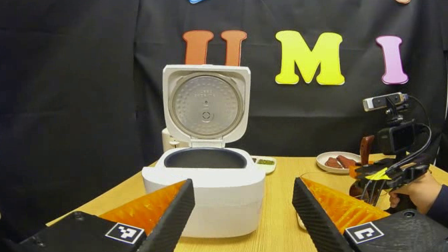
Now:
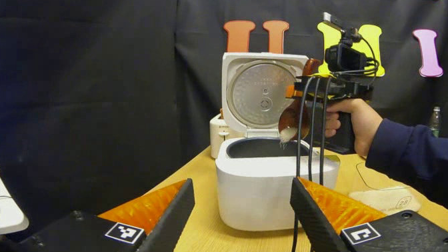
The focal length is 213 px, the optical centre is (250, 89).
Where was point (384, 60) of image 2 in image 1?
[344, 68]
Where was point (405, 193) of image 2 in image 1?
hidden
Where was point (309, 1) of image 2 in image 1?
[268, 10]
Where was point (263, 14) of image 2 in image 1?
[221, 23]
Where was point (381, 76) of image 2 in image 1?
[340, 84]
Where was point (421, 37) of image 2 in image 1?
[384, 44]
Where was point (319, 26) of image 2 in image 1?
[278, 35]
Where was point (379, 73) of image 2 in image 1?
[338, 81]
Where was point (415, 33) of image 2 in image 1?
[379, 39]
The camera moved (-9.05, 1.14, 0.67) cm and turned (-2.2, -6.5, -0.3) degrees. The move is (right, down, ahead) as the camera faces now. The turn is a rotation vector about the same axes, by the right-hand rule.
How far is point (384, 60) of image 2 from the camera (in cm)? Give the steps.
Match in image 1: (344, 68)
Lens distortion: too large to triangulate
Estimated depth: about 87.2 cm
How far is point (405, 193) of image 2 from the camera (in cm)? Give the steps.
Match in image 1: hidden, so can't triangulate
Estimated depth: about 39.1 cm
